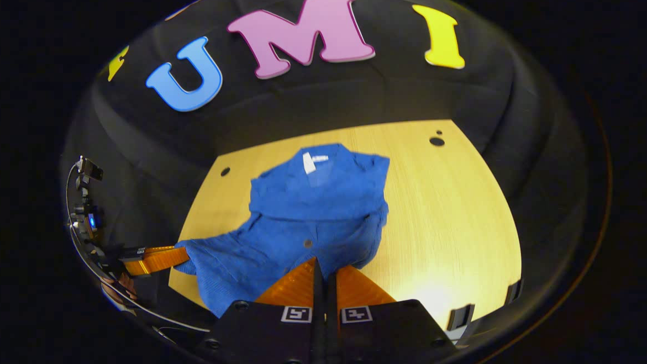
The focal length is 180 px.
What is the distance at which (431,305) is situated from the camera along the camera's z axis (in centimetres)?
22.5

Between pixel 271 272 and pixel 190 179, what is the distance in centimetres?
70.2

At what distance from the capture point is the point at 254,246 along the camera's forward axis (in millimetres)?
405

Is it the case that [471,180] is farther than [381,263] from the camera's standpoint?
Yes

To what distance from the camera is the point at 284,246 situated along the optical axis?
389mm

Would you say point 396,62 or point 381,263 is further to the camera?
point 396,62

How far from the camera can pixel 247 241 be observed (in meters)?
0.418

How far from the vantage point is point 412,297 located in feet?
0.833

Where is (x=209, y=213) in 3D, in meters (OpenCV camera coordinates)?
(-0.422, 0.129, 0.554)

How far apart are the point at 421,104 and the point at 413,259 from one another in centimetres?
58.5

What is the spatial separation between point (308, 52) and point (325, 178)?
0.429 m

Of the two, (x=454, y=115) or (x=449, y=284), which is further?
(x=454, y=115)

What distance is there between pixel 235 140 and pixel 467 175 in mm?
874

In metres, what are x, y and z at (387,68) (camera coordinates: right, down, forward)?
(0.193, -0.394, 0.410)

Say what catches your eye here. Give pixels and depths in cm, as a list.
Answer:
- white neck tag (309, 162): 59.3 cm

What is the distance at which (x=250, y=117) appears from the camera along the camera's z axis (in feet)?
1.909

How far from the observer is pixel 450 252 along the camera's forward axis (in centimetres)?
29.3

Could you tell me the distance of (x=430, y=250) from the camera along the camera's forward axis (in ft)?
1.028
